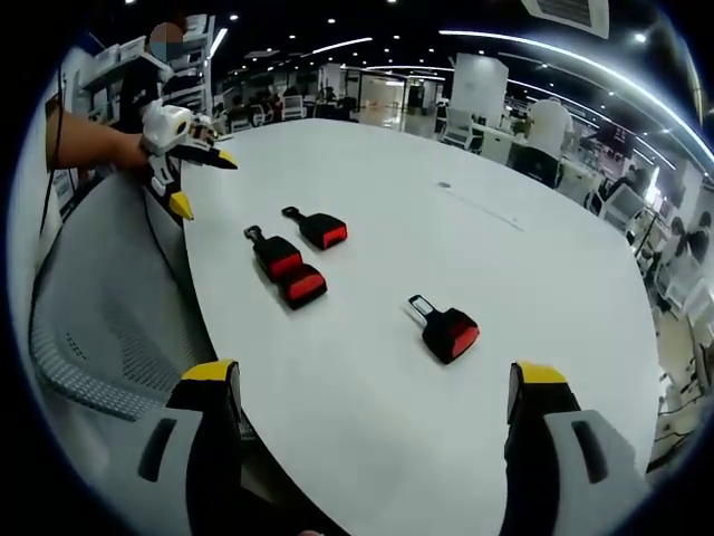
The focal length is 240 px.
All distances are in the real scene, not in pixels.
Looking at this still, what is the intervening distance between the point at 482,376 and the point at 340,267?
0.24m

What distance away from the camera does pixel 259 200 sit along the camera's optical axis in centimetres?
50.8

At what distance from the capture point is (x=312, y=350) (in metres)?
0.24

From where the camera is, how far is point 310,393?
205mm

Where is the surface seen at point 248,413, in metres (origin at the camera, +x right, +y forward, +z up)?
(-0.112, 0.177, -0.142)

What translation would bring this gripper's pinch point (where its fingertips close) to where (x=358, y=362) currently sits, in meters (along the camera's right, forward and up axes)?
(-0.009, 0.111, -0.039)

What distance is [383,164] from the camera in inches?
30.06

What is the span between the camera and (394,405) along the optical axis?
0.20 metres

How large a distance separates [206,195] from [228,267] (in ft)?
1.19

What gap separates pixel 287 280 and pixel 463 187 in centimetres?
66.2

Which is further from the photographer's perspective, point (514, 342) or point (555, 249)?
point (555, 249)

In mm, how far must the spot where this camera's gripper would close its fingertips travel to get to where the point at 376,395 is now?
106

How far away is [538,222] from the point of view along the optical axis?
1.910 feet

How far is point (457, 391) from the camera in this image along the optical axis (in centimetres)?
21.2

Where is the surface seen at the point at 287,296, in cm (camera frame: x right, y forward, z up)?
(-9.1, 27.2, -3.5)

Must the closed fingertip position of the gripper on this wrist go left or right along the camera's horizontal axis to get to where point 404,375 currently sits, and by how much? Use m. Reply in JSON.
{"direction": "right", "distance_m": 0.039}

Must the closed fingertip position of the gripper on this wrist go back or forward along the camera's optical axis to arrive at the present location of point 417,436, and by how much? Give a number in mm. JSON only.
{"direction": "forward", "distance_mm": 51}

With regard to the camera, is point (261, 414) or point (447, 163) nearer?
point (261, 414)

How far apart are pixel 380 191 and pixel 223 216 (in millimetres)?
388

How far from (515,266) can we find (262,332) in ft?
1.46

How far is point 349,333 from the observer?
26.5 cm

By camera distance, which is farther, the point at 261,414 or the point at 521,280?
the point at 521,280

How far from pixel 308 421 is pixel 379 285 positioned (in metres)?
0.20

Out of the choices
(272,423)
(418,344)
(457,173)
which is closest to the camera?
(272,423)

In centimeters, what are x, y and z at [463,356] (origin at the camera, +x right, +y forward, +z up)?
(11.7, 24.6, -10.5)

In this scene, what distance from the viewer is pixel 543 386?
6.8 cm

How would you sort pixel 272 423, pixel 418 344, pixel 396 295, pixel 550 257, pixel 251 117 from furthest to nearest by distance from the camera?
pixel 251 117 > pixel 550 257 > pixel 396 295 > pixel 418 344 > pixel 272 423
